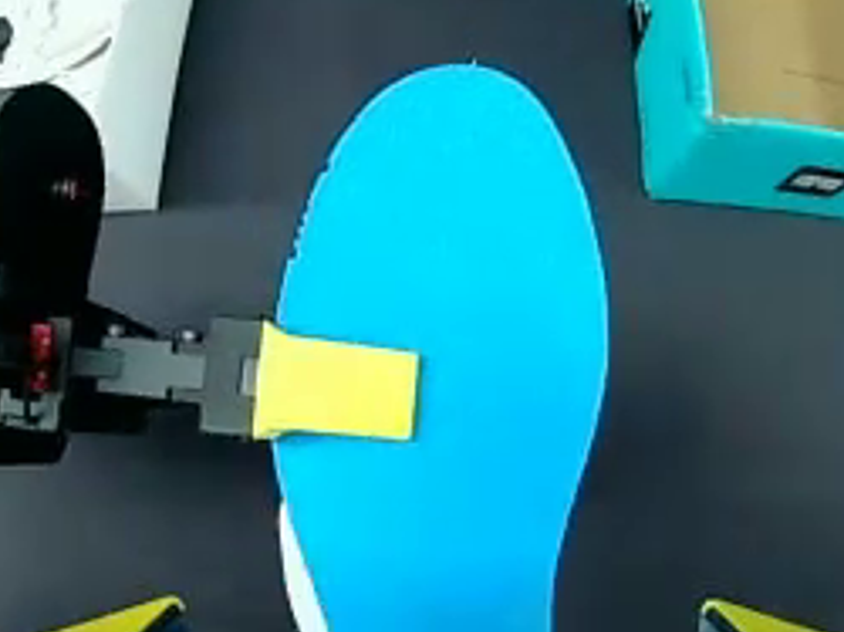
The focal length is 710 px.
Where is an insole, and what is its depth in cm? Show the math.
Pixel: (443, 234)
Endpoints: (280, 485), (574, 492)
Size in pixels = √((574 - 280)² + (492 - 485)²) = 294 px
True size ≈ 7.6 cm
Depth = focal length × true size / size in pixels = 710 × 7.6 / 294 = 18.4 cm
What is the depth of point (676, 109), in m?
0.47
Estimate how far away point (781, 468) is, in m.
0.54
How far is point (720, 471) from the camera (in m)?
0.54
